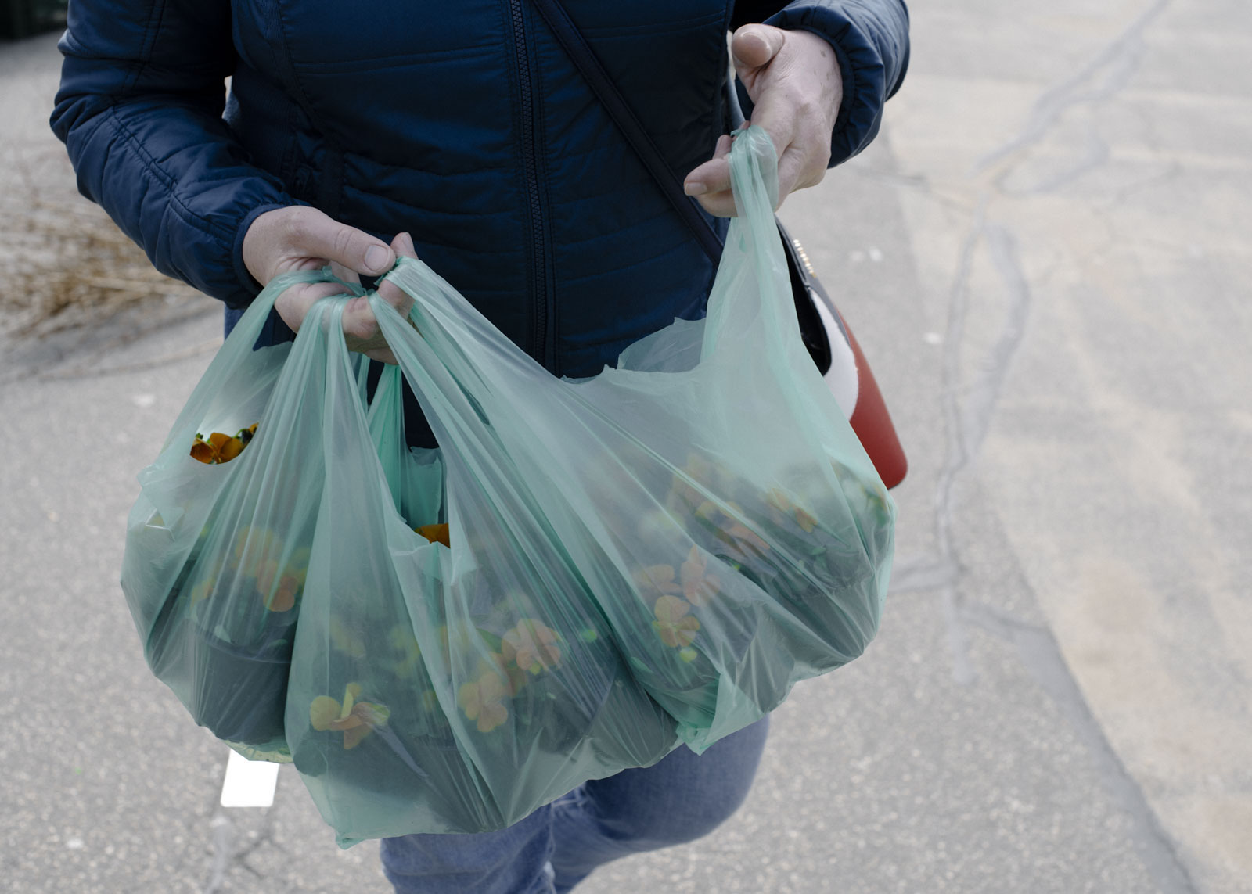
front-most of the blue jeans @ column 588, row 827, the spot at pixel column 830, row 540:
The spot at pixel column 830, row 540
the spot at pixel column 583, row 224 z distance from camera:
100.0 centimeters
depth reading for the spot at pixel column 755, row 335:
99.4 centimeters
range the spot at pixel column 755, row 335 to the blue jeans @ column 588, row 827:
48.8 centimeters
camera range to the spot at pixel column 378, row 727:
95.1 centimeters
the spot at pixel column 830, row 540 / the spot at pixel column 378, row 727 distance:
29.7 centimeters
